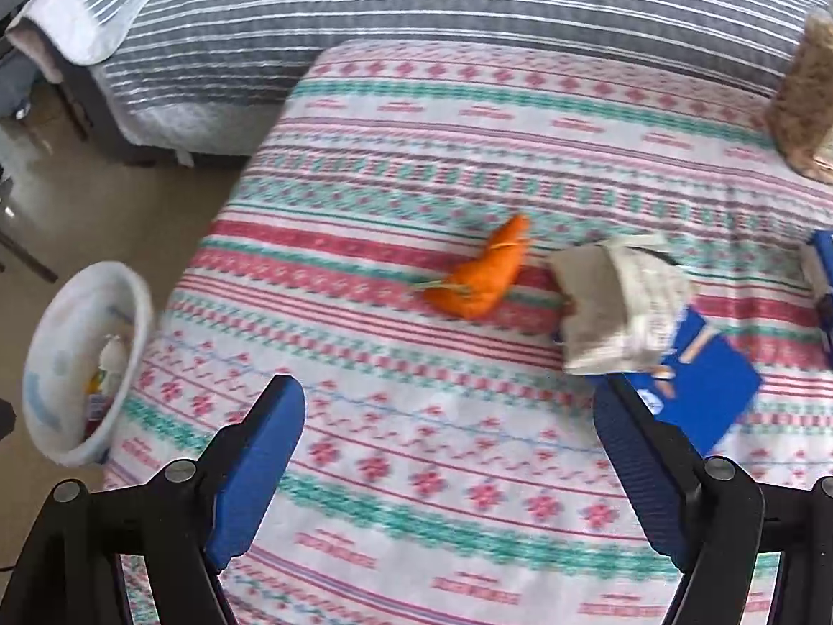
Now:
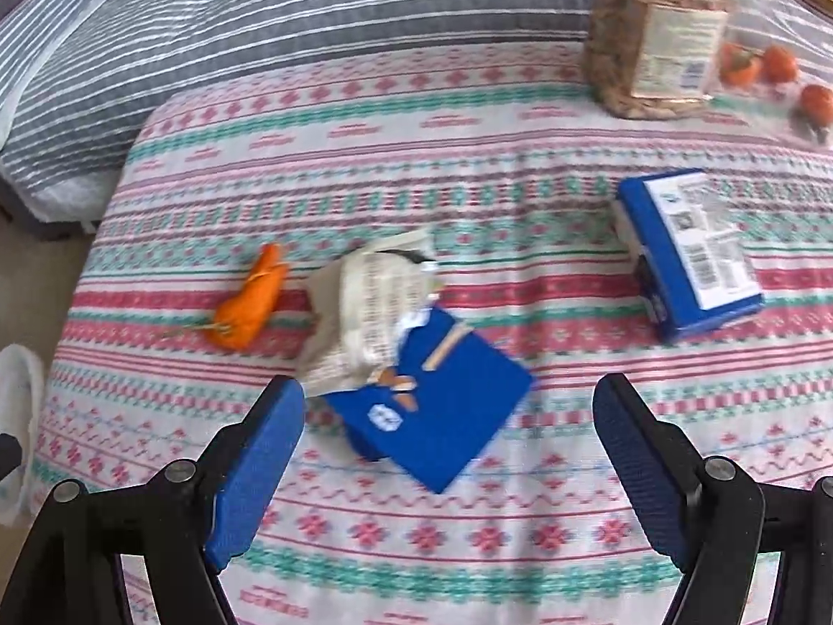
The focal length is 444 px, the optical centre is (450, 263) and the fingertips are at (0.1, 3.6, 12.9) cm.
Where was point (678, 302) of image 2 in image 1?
out of view
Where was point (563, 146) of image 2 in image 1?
[760, 188]
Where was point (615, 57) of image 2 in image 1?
[805, 122]
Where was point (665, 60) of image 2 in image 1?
out of view
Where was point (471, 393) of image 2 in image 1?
[718, 388]
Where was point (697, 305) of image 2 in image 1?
out of view
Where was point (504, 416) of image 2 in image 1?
[739, 411]
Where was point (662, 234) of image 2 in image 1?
out of view
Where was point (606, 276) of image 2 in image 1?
[796, 307]
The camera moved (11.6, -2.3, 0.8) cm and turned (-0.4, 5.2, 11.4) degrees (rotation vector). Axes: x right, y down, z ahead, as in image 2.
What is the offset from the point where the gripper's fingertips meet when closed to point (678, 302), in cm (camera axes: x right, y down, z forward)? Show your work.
Same point in image 1: out of view, so can't triangulate
Estimated depth ~ 19.0 cm
Right of the camera ~ 10.8 cm
Down from the camera ~ 1.8 cm
From the fingertips = (right, down, depth) - fingertips = (10.8, 1.8, 19.0) - (0.1, 3.6, 12.9) = (10.7, -1.8, 6.1) cm
Between the fingers? no
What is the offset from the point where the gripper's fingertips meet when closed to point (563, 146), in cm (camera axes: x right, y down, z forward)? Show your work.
Same point in image 1: (760, 188)
Lens distortion: too large to triangulate
Estimated depth ~ 27.7 cm
Right of the camera ~ 7.4 cm
Down from the camera ~ -7.6 cm
From the fingertips = (right, down, depth) - fingertips = (7.4, -7.6, 27.7) - (0.1, 3.6, 12.9) = (7.3, -11.2, 14.8) cm
Between the fingers? no
